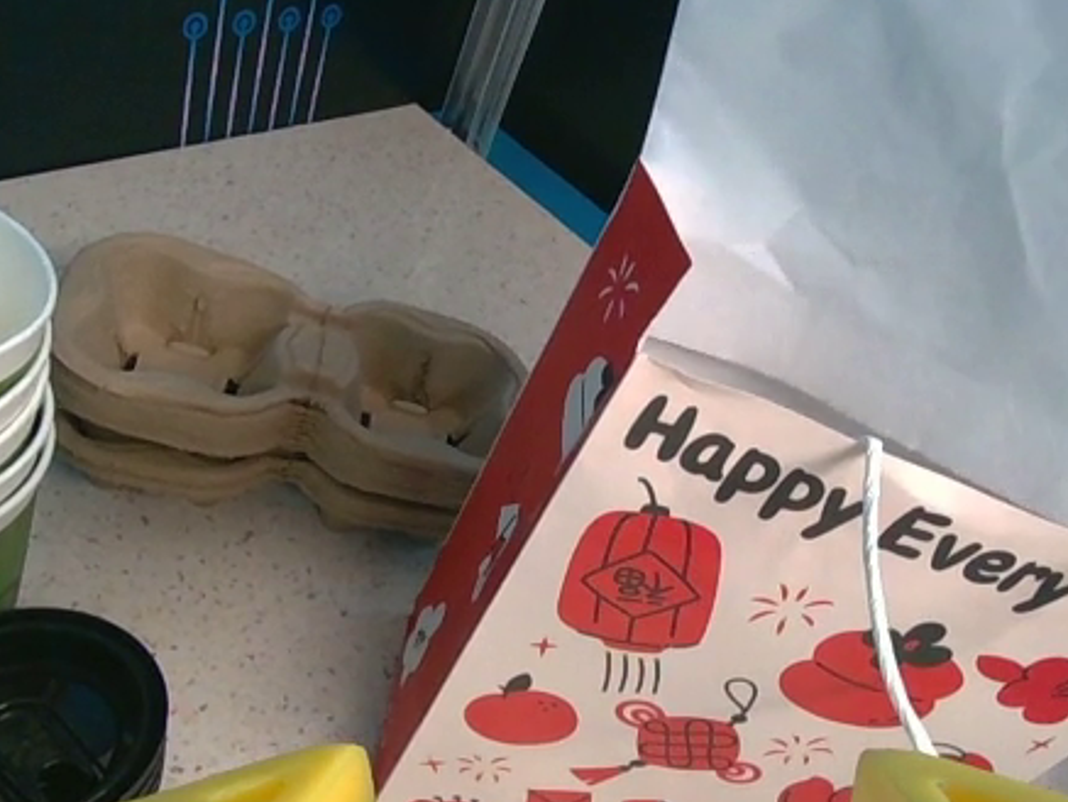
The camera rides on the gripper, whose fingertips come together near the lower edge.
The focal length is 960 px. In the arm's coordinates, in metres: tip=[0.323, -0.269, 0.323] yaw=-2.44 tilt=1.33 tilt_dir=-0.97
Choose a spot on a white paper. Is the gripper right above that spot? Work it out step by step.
White paper: pixel (1015, 152)
Going straight down, the gripper lands: below the image
Gap right in the image ≈ 0.098 m
Gap up in the image ≈ 0.180 m
Image right, in the arm's axes = (cos(yaw), sin(yaw)) = (cos(-2.44), sin(-2.44)) = (-0.764, -0.645)
Image up, in the arm's axes = (-sin(yaw), cos(yaw)) = (0.645, -0.764)
Move = gap right · image right + gap up · image up = 0.098 · (-0.764, -0.645) + 0.180 · (0.645, -0.764) = (0.041, -0.201) m
New position = tip + move = (0.323, -0.269) + (0.041, -0.201) = (0.364, -0.470) m
Length of the move = √(0.041² + (-0.201)²) = 0.205 m
Lined up (within 0.02 m)? 0.205 ≥ 0.02, so no
